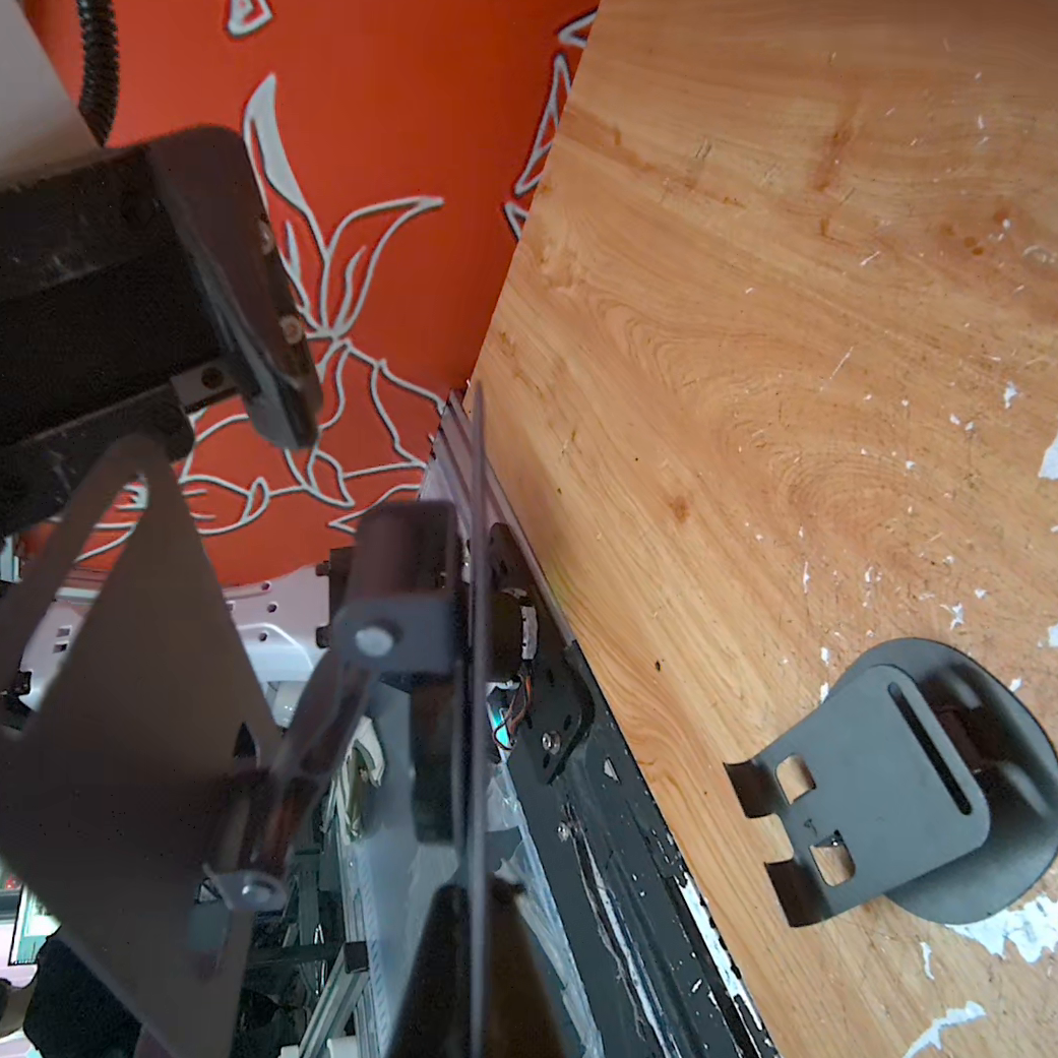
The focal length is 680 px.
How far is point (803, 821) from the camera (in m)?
0.262
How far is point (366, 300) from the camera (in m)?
0.670
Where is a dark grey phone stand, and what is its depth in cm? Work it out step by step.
Location: (911, 786)
Opposite edges: (792, 842), (1044, 732)
Size in the image = √((1044 - 792)² + (842 - 732)²) = 275 px
True size ≈ 9.1 cm
Depth = focal length · true size / size in the image = 680 · 9.1 / 275 = 22.5 cm
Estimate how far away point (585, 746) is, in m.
0.432
